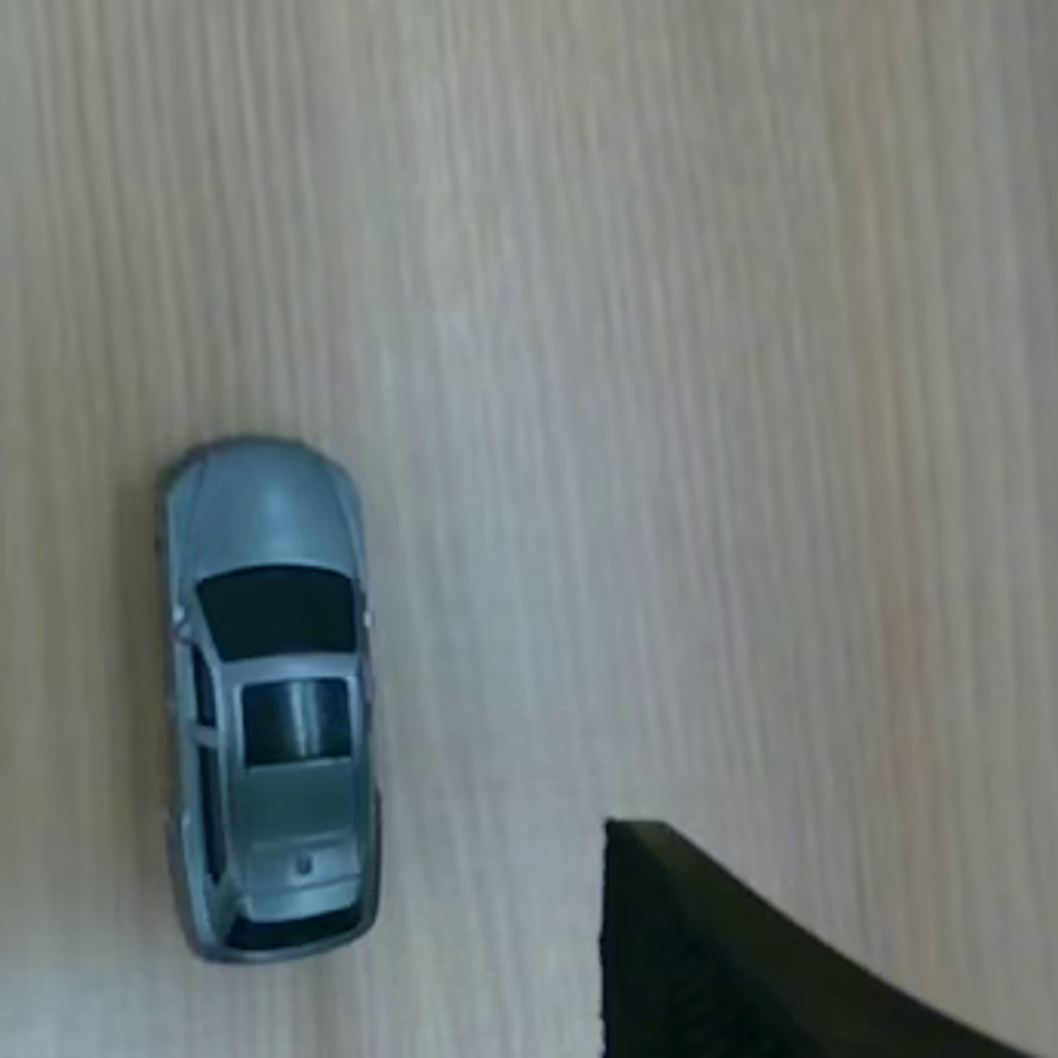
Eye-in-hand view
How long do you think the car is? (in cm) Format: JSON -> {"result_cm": 6.7}
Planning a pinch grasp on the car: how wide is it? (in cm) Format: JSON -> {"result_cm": 2.5}
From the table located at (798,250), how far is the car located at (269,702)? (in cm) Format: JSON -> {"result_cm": 11.9}
